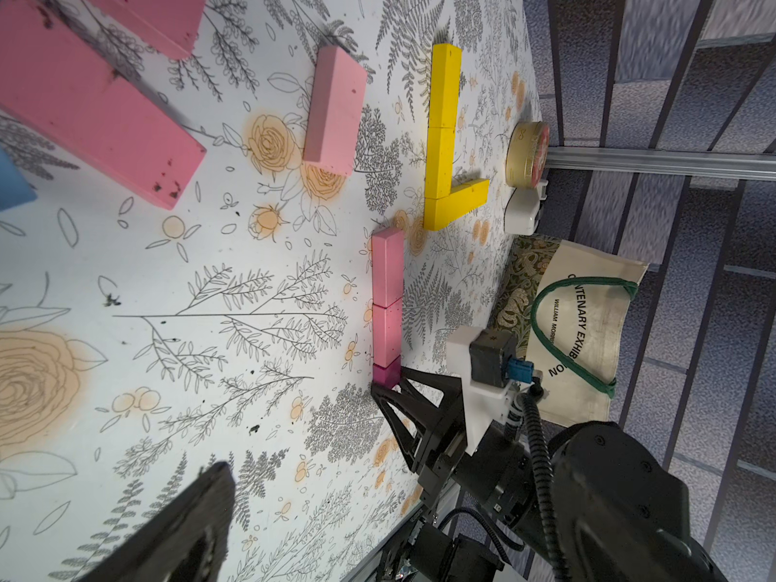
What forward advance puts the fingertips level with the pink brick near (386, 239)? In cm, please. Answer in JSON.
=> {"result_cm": 19.0}
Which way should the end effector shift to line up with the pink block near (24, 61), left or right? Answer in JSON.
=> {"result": "left"}
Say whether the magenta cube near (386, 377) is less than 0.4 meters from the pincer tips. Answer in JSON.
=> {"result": true}
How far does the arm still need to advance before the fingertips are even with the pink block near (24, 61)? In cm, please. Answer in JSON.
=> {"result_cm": 4.9}
